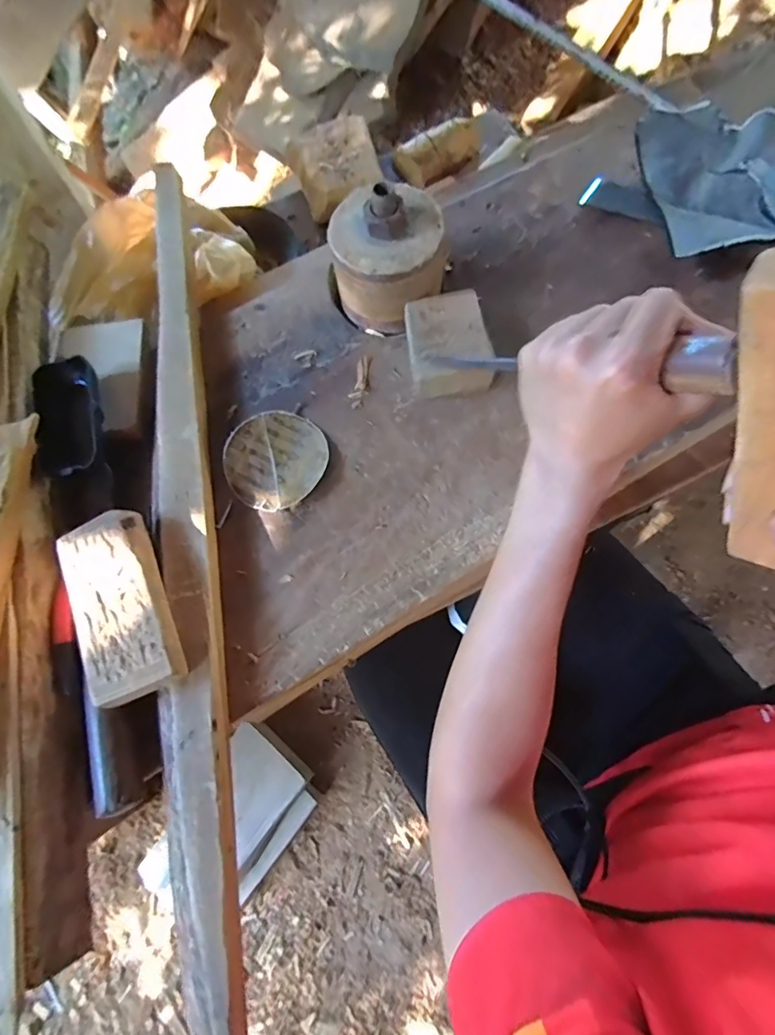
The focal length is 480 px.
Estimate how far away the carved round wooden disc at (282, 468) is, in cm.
42.8
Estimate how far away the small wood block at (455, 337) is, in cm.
43.8
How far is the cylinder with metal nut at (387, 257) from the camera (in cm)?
43.5
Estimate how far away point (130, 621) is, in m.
0.351
